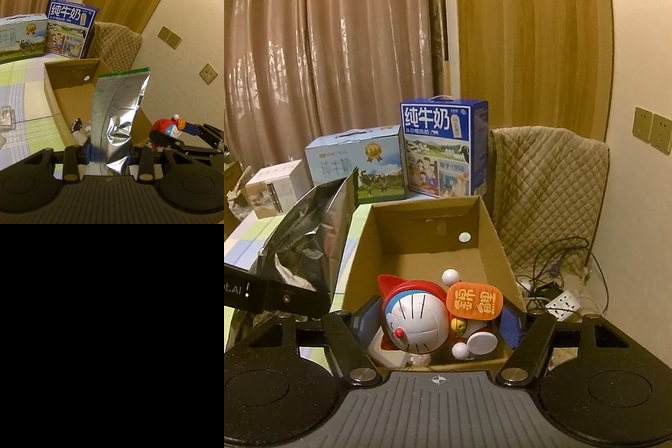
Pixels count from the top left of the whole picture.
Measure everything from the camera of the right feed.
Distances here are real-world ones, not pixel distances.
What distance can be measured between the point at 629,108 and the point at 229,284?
898 millimetres

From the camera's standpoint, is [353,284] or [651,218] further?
[651,218]

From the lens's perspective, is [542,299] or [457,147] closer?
[457,147]

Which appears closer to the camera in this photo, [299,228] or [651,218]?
[299,228]

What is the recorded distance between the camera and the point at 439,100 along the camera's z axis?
633 mm

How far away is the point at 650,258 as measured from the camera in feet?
1.79

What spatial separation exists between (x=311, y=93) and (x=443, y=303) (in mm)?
1673

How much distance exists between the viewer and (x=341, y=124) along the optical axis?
1.49 metres

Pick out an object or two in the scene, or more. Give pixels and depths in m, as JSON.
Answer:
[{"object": "quilted chair", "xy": [549, 186], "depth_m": 0.766}, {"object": "power strip", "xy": [563, 300], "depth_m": 0.707}, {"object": "box", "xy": [494, 234], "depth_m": 0.393}]

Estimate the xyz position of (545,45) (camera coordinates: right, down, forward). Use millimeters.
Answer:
(288, -520, 583)

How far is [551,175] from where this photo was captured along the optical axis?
749 mm

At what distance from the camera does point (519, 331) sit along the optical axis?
0.318 ft

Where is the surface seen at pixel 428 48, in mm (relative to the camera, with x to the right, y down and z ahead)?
(-95, -981, 1208)

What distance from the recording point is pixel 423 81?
1.30 m

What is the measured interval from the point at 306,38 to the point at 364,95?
0.57 meters

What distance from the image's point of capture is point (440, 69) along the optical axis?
1293mm

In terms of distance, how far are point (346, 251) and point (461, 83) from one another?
0.55 m

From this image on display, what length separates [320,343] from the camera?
0.08 meters
